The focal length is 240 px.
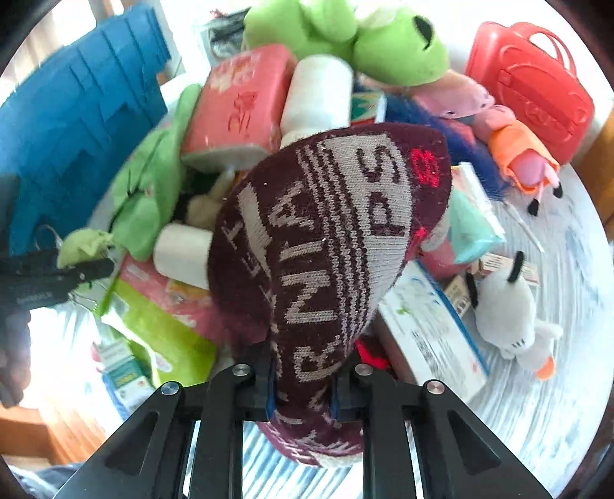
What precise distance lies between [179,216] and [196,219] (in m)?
0.02

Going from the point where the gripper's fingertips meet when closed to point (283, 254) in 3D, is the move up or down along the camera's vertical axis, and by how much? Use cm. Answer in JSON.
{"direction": "up", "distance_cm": 3.8}

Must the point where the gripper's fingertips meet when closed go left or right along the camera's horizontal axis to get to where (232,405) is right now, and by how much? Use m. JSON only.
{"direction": "left", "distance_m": 0.023}

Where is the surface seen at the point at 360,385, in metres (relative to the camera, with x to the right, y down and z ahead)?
(0.020, 0.044, 0.073)

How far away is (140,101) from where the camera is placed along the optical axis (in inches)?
11.72

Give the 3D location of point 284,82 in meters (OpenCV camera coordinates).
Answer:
(-0.017, -0.150, 0.157)

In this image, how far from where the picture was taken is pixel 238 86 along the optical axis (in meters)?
0.15

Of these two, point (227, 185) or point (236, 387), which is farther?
point (227, 185)

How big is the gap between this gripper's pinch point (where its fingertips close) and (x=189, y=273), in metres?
0.10

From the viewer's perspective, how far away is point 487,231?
128mm

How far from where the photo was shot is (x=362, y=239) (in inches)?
2.52

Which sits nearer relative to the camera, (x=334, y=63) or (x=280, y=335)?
(x=280, y=335)

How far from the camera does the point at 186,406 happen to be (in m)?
0.06

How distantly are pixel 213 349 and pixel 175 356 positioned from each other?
0.04 metres

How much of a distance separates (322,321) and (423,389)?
0.148 ft

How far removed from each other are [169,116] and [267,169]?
0.59 m

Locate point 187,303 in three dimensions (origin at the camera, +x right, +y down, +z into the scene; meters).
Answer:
(-0.099, 0.037, 0.182)

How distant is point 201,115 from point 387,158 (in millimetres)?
181

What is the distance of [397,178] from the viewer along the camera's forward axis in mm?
63

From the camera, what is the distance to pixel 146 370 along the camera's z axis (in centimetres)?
16.1

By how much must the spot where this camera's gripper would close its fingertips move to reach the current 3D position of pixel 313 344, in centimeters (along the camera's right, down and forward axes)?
(0.2, -1.0, -5.7)

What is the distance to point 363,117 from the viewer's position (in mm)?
168

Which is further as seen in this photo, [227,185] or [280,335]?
[227,185]

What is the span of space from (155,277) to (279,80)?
0.684ft

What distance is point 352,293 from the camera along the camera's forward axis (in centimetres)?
6.7
